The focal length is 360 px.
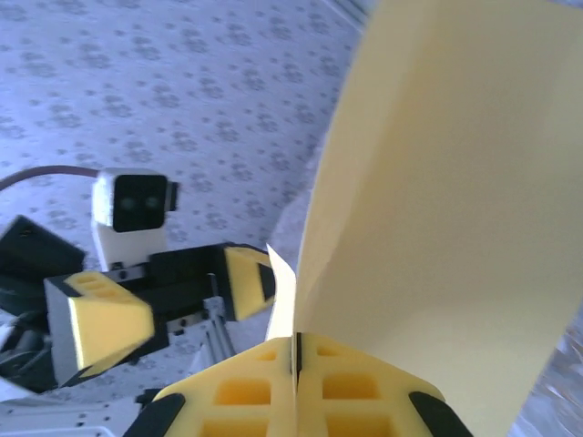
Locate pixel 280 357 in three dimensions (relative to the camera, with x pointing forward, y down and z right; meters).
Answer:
(0.077, 0.030, -0.003)

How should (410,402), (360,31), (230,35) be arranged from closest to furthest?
(410,402) < (230,35) < (360,31)

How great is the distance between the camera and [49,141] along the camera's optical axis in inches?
24.21

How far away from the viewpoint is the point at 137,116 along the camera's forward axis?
657 mm

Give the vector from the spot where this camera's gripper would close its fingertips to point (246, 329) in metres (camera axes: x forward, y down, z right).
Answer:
(0.554, 0.166, -0.085)

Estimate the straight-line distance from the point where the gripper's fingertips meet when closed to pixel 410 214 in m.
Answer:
0.102

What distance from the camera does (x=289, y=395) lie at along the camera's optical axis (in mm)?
62

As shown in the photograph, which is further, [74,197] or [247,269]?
[74,197]

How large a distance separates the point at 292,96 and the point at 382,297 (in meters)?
0.663

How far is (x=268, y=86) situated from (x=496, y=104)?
62.1cm

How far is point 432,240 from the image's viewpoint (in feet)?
0.567

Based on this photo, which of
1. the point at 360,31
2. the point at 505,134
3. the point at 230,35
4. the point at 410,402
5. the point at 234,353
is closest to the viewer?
the point at 410,402

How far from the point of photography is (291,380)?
6.7cm

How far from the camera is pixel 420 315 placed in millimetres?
173

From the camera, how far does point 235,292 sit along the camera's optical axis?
277 millimetres

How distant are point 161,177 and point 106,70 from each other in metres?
0.492

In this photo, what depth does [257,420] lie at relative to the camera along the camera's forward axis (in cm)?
5.7

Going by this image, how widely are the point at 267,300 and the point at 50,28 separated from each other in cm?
62.8

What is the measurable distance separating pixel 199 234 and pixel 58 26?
0.434 meters

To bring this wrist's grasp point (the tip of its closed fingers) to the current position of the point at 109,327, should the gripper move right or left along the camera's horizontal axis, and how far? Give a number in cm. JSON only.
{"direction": "left", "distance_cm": 8.9}

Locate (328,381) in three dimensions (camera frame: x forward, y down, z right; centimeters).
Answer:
(7.0, 3.2, 0.7)

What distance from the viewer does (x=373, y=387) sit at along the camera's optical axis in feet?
0.223

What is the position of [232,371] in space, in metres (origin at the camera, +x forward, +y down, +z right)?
(0.071, 0.031, -0.012)

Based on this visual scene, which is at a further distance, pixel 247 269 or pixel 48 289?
pixel 247 269

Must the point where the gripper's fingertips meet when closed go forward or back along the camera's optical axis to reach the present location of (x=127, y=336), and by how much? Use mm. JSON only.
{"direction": "forward", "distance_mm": 77}

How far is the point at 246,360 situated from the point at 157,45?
2.321ft

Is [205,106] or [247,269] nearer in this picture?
[247,269]
